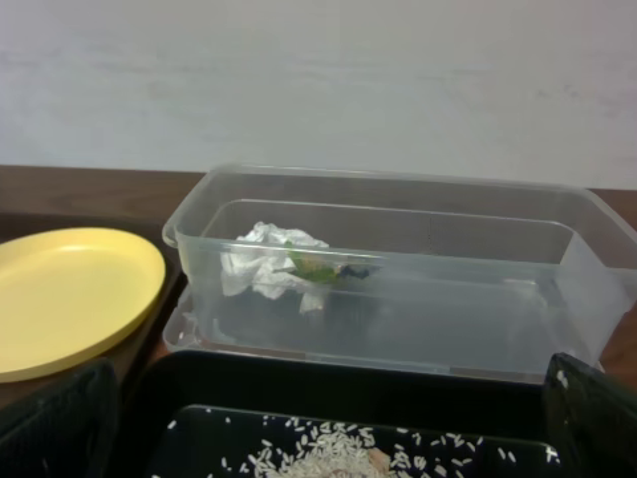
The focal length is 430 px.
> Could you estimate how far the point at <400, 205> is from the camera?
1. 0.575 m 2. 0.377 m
2
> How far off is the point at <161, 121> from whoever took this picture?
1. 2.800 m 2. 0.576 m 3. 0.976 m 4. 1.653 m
2
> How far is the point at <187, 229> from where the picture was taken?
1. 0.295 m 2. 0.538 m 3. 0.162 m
1
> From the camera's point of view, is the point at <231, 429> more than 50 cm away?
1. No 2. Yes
1
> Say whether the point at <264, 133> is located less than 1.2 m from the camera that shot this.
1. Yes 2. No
1
